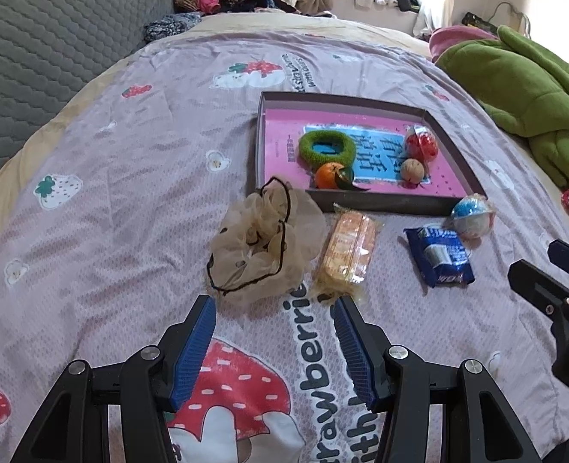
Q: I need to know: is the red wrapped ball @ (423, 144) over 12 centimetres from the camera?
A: Yes.
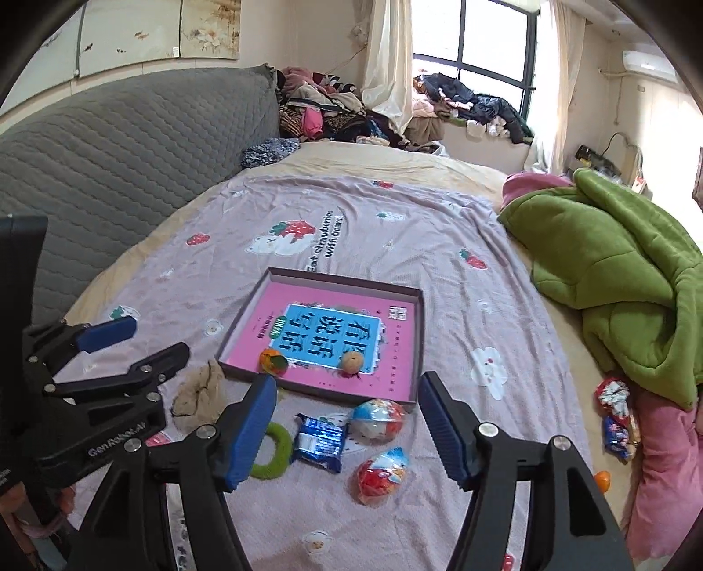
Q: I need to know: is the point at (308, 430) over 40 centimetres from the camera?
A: No.
